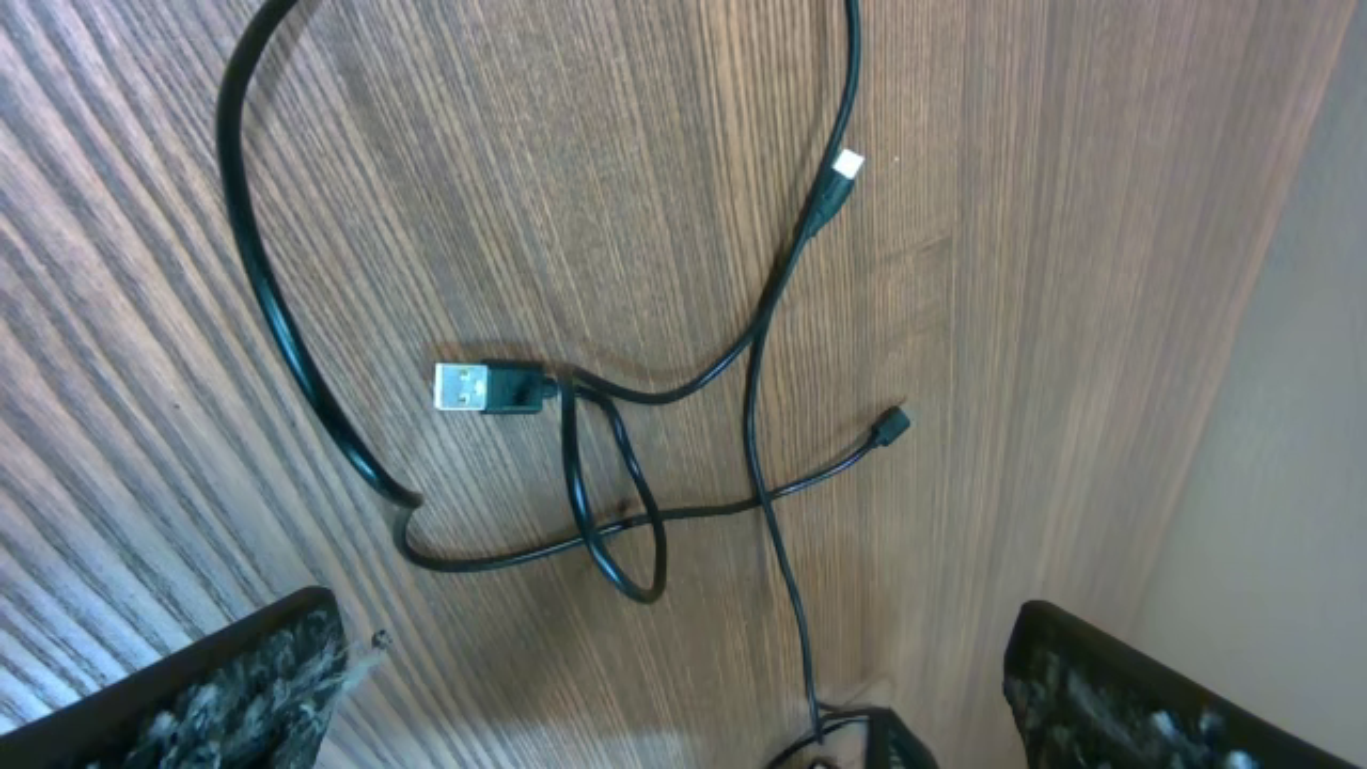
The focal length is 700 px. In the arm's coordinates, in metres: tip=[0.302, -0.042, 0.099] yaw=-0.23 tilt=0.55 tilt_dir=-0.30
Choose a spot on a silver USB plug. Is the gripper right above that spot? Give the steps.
Silver USB plug: at (481, 385)
Going straight down, the gripper lands at: (453, 338)
Error right in the picture: about 0.004 m
Error up in the picture: about -0.014 m
Picture right, in the arm's axes = (cos(yaw), sin(yaw)) = (cos(-0.23), sin(-0.23)) = (0.974, -0.228)
Picture up, in the arm's axes = (-sin(yaw), cos(yaw)) = (0.228, 0.974)
Move = error right * picture right + error up * picture up = 0.004 * (0.974, -0.228) + (-0.014) * (0.228, 0.974) = (0.001, -0.015) m
Goal = tip + move = (0.302, -0.042) + (0.001, -0.015) = (0.303, -0.057) m
Distance to move = sqrt(0.001^2 + (-0.015)^2) = 0.015 m
Lined up (within 0.02 m)? 0.015 < 0.02, so yes
